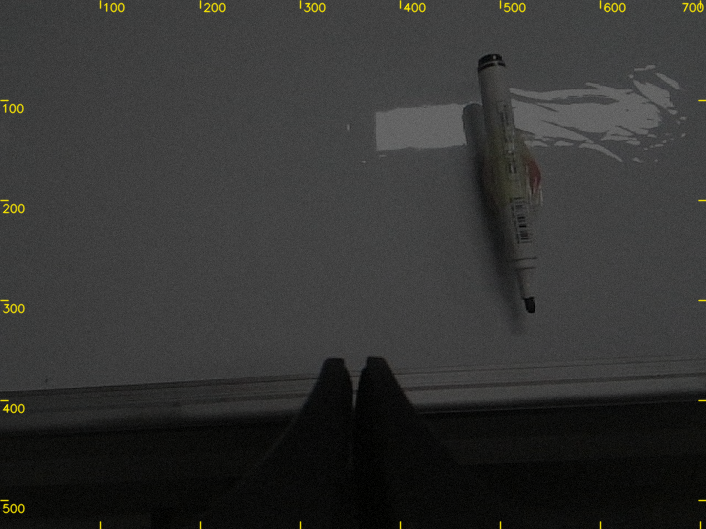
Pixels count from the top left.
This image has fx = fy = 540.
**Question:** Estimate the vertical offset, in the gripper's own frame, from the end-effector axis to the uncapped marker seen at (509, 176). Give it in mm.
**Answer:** It's 6 mm up.

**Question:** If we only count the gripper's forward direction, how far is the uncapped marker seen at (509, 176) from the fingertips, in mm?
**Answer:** 171 mm.

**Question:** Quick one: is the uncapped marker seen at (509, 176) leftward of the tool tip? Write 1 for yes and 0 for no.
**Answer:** 0

